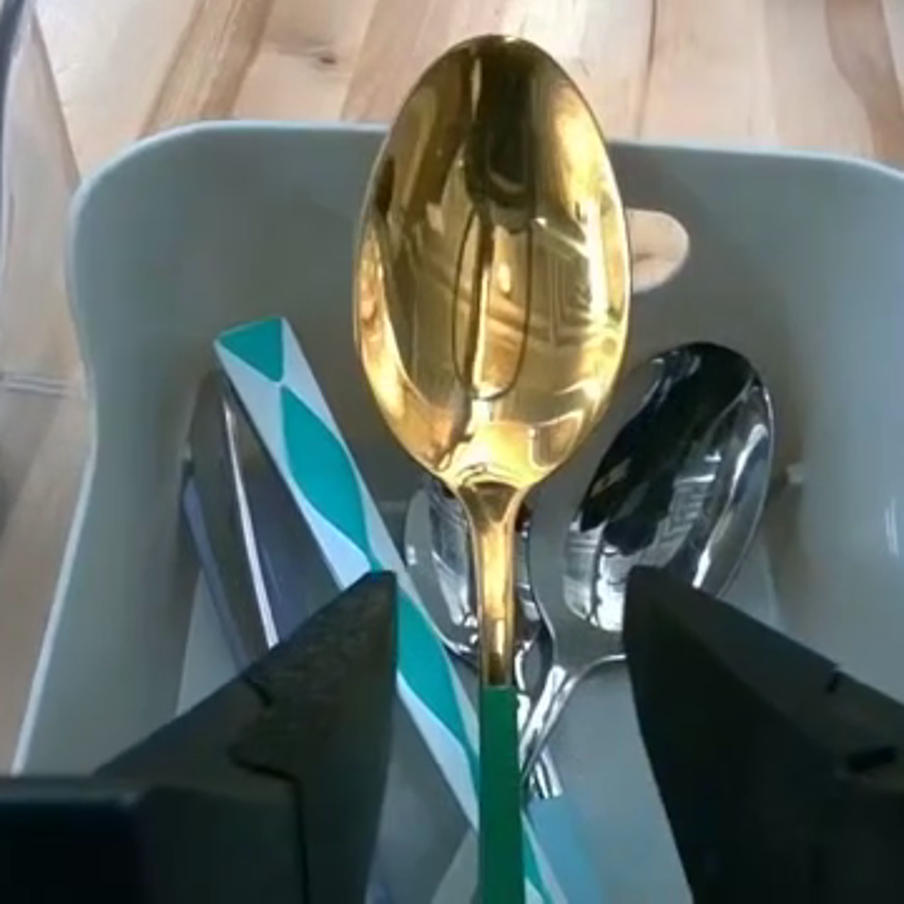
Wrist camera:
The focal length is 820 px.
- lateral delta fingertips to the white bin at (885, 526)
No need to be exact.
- Right 0.07 metres
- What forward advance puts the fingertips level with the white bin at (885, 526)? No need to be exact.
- 0.04 metres
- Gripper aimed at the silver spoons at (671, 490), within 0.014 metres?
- Nope
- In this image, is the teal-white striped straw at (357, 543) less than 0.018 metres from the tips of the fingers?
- Nope
